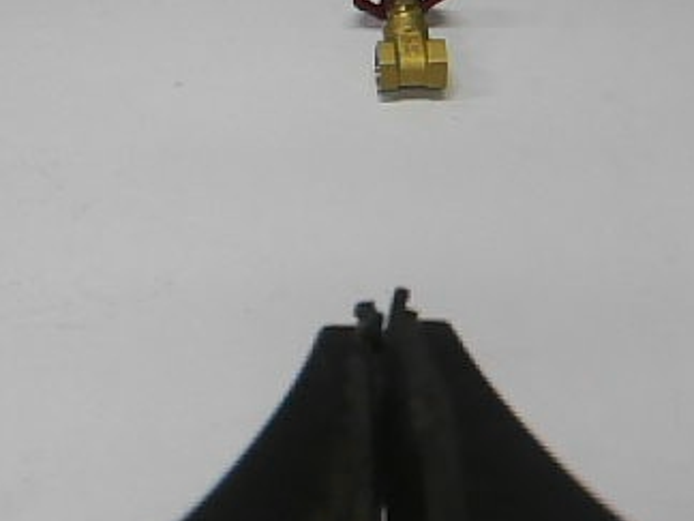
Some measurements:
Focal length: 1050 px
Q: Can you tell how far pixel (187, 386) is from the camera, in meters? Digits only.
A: 0.402
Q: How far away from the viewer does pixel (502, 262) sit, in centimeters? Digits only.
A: 44.4
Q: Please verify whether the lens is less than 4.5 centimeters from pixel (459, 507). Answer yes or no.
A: no
